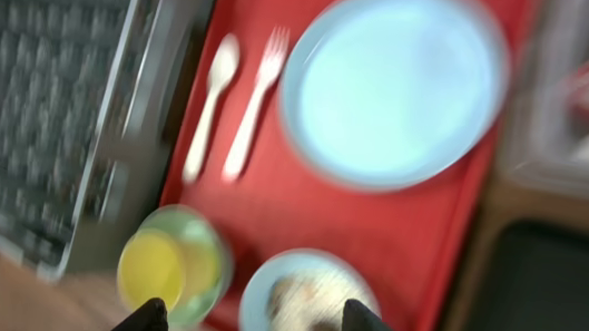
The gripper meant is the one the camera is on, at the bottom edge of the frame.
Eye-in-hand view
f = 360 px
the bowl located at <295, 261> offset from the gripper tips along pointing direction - 0.204 meters
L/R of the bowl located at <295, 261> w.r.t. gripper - Right
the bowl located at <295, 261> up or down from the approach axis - Down
